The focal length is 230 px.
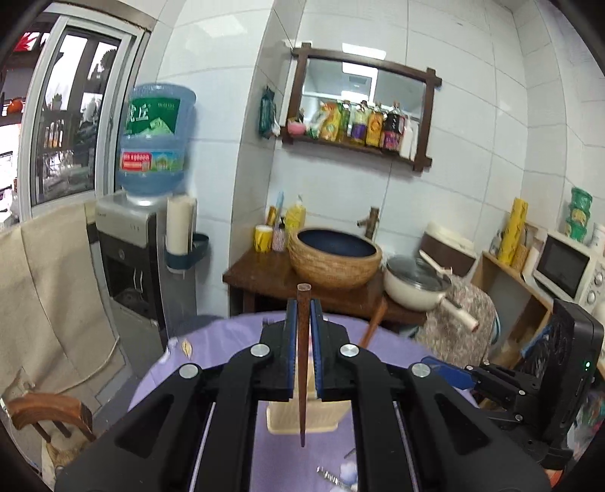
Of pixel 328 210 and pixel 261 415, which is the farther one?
pixel 328 210

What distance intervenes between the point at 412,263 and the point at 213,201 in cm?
83.3

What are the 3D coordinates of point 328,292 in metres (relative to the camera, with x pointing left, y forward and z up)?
(-0.098, 0.843, -0.174)

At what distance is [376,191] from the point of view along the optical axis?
1.100m

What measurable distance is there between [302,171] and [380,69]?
2.312 feet

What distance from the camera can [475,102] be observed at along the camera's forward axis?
2.700 ft

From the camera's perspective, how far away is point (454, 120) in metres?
0.897

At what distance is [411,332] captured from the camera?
2.621 ft

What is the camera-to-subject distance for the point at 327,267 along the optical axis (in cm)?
79.4

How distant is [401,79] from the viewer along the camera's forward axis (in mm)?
886

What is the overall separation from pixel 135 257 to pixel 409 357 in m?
0.889

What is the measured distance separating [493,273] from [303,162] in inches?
51.88

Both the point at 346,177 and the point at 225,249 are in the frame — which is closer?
the point at 225,249

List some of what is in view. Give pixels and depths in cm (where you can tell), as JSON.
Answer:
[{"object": "wood-framed mirror shelf", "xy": [359, 114]}, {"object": "window", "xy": [64, 133]}, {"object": "basin", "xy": [335, 257], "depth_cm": 78.7}]

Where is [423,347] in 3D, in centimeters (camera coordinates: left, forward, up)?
(-35.6, 56.9, -30.1)

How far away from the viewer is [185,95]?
0.578 metres

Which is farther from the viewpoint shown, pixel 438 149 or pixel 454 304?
pixel 438 149

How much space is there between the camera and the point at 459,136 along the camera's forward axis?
92.1 centimetres
